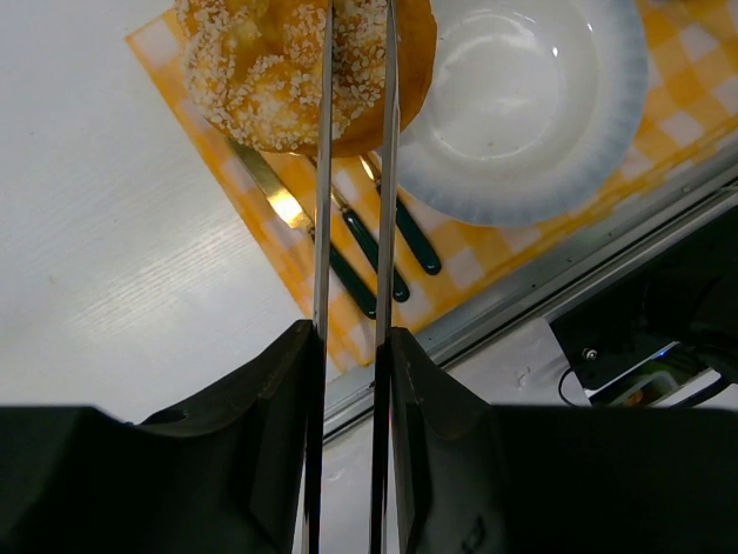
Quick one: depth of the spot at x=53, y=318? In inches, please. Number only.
13.7

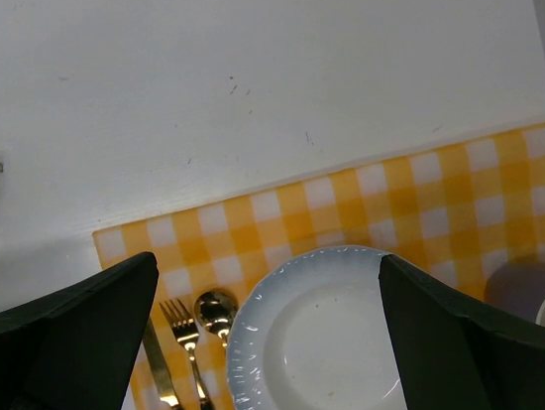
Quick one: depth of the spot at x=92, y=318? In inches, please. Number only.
4.1

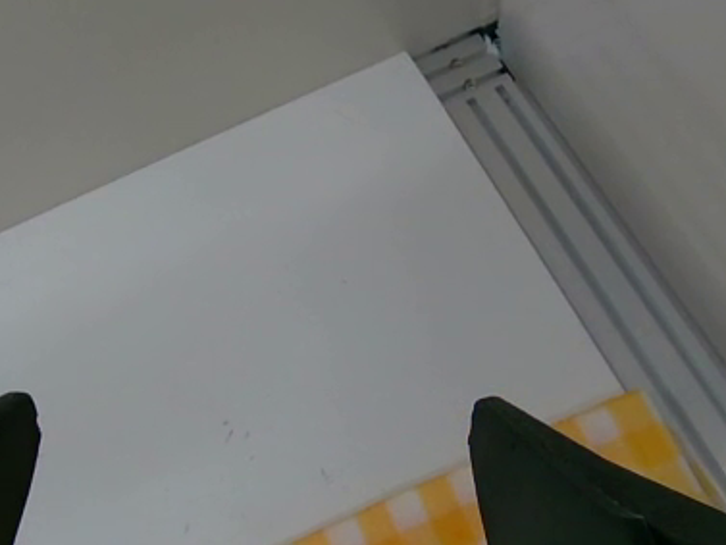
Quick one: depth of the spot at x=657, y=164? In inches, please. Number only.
23.8

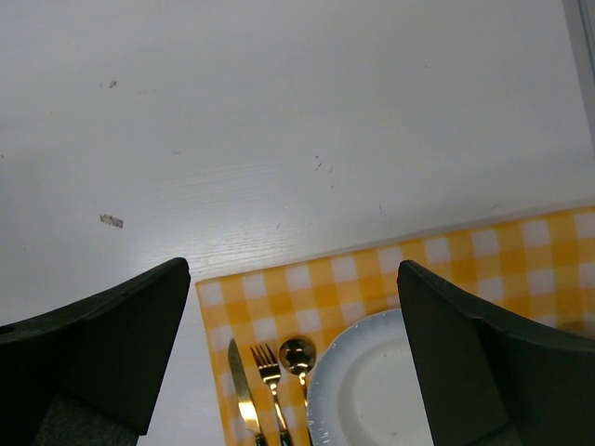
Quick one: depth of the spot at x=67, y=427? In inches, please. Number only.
3.1

